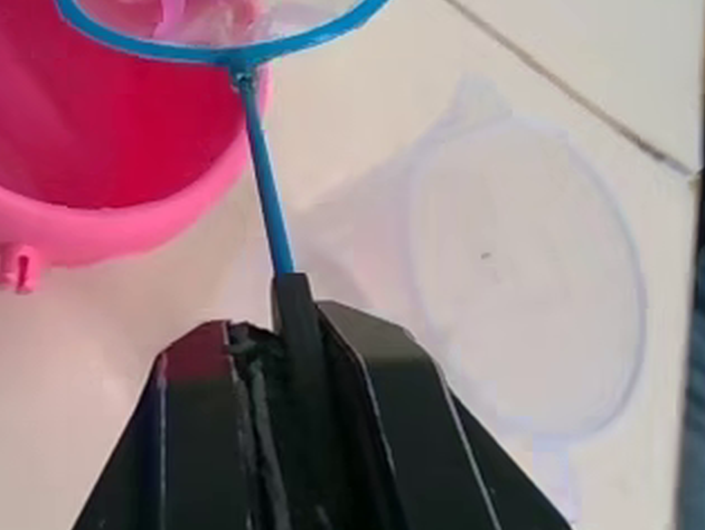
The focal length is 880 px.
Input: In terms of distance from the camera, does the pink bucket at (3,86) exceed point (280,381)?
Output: Yes
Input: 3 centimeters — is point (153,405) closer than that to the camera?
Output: No
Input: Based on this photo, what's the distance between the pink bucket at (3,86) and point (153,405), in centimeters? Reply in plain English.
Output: The distance of the pink bucket at (3,86) from point (153,405) is about 22.4 centimeters.
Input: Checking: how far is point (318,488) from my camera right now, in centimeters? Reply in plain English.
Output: Point (318,488) has a depth from the camera of 6.9 centimeters.
